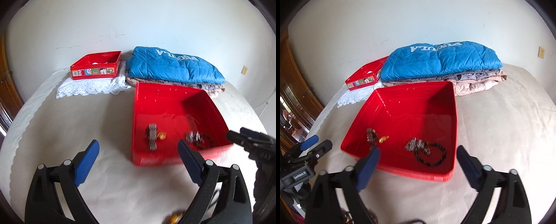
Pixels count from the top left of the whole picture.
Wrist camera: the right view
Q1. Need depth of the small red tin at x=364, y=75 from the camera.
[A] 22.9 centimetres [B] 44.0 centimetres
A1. [B]

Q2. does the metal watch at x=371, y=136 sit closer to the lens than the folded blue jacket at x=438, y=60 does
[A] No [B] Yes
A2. [B]

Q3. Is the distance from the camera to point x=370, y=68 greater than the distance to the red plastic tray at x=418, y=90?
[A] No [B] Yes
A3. [B]

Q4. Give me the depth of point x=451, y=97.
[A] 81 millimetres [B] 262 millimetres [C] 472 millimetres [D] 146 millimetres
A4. [B]

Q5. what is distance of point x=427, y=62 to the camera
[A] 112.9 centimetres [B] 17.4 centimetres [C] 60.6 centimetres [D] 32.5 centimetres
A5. [D]

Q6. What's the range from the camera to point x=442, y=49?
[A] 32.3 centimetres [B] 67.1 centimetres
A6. [A]

